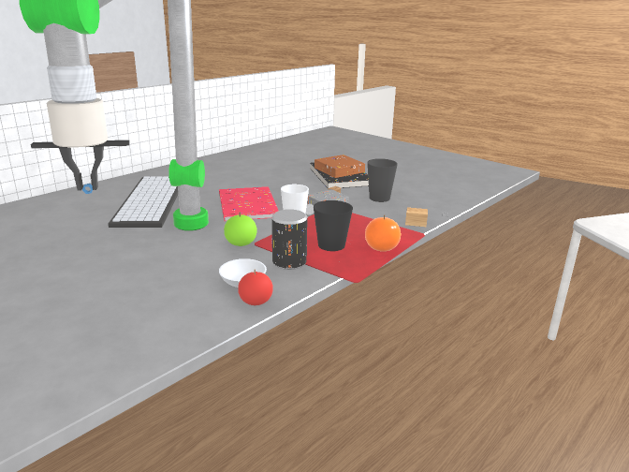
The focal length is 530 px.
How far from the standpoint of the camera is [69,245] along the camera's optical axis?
1209 millimetres

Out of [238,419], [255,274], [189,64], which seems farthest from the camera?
[238,419]

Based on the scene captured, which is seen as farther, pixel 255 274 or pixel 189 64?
pixel 189 64

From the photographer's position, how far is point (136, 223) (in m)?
1.302

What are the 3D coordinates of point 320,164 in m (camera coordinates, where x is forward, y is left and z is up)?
(1.680, -0.019, 0.225)

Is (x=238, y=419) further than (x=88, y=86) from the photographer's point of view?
Yes

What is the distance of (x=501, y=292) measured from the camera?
7.397 ft

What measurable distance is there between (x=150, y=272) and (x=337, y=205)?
44.0 centimetres

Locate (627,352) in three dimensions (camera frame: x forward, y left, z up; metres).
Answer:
(1.894, -1.101, -0.410)

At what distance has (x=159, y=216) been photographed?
133.0 centimetres

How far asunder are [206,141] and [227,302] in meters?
1.006

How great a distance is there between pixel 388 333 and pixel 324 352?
0.267m

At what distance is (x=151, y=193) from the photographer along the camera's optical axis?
4.861ft

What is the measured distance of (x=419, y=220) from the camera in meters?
1.344

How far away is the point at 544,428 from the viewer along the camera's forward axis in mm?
1553

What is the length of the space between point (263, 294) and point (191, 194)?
0.422 meters

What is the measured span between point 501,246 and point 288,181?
144.5cm

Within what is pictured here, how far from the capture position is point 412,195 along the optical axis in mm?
1560

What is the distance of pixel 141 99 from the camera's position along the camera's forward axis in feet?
5.400

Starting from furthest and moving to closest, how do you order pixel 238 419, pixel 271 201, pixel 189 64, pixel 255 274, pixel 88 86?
pixel 238 419, pixel 271 201, pixel 189 64, pixel 255 274, pixel 88 86

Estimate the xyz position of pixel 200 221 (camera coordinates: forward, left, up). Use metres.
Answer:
(1.297, 0.277, 0.035)

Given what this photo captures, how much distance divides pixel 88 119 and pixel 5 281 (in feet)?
1.786

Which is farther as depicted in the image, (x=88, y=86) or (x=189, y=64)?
(x=189, y=64)
